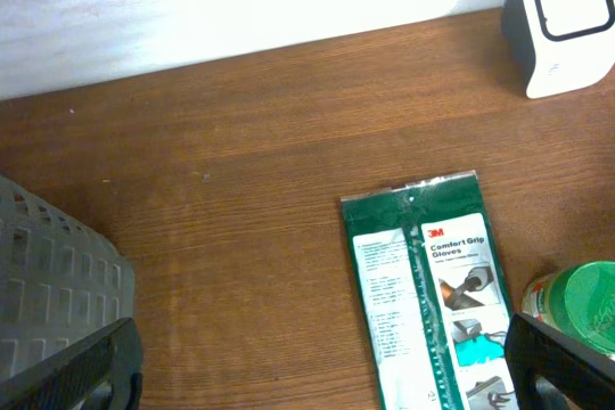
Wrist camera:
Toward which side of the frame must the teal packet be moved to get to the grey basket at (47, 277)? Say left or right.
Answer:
left
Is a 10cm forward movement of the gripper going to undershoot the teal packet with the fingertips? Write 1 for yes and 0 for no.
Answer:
1
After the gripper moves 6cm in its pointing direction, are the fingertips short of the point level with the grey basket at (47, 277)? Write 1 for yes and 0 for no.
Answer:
1
